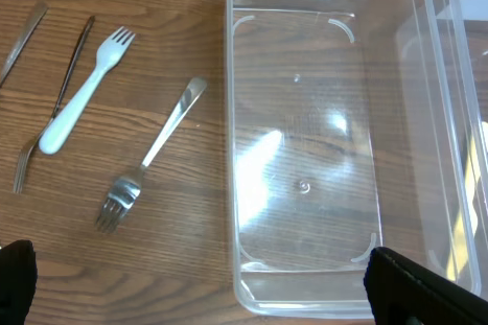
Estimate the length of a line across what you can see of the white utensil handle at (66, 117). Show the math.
Physical size ≈ 10.3 cm
Edges: (44, 151), (100, 68)
Size in the image = sqrt((100 - 44)^2 + (151 - 68)^2) = 100 px
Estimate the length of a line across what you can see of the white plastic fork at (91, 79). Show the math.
Physical size ≈ 15.9 cm
Edges: (43, 152), (126, 29)
Size in the image = sqrt((126 - 43)^2 + (152 - 29)^2) = 148 px
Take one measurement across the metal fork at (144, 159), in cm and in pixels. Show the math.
Physical size ≈ 18.6 cm
Edges: (100, 230), (196, 77)
Size in the image = sqrt((196 - 100)^2 + (230 - 77)^2) = 181 px
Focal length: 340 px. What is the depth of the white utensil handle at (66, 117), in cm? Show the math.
Distance from the camera = focal length * physical size / size in the image = 340 * 10.3 / 100 = 35.0 cm
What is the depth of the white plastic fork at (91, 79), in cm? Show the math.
Distance from the camera = focal length * physical size / size in the image = 340 * 15.9 / 148 = 36.5 cm
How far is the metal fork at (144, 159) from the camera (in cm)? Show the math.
Distance from the camera = focal length * physical size / size in the image = 340 * 18.6 / 181 = 34.9 cm
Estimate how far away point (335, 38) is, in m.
0.40
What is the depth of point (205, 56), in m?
0.38
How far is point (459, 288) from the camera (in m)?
0.07
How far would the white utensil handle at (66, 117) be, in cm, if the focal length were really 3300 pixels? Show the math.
Distance from the camera = focal length * physical size / size in the image = 3300 * 10.3 / 100 = 339.9 cm
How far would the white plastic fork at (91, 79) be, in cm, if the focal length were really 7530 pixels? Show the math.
Distance from the camera = focal length * physical size / size in the image = 7530 * 15.9 / 148 = 809.0 cm
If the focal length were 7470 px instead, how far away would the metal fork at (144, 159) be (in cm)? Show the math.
Distance from the camera = focal length * physical size / size in the image = 7470 * 18.6 / 181 = 767.6 cm
